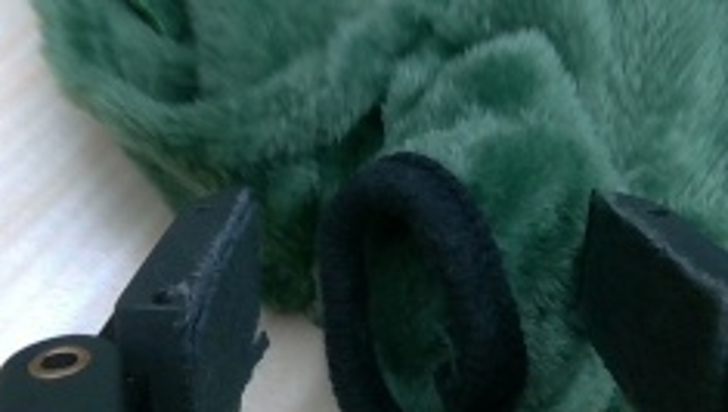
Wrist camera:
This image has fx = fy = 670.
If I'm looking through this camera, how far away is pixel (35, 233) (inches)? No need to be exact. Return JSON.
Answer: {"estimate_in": 6}
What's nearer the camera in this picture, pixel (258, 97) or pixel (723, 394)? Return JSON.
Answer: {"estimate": "pixel (723, 394)"}
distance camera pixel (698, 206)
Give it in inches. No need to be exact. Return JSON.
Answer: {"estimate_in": 4}
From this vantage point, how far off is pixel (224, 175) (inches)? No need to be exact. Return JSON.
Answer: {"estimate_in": 5}
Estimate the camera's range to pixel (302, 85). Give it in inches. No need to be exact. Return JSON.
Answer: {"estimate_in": 5}
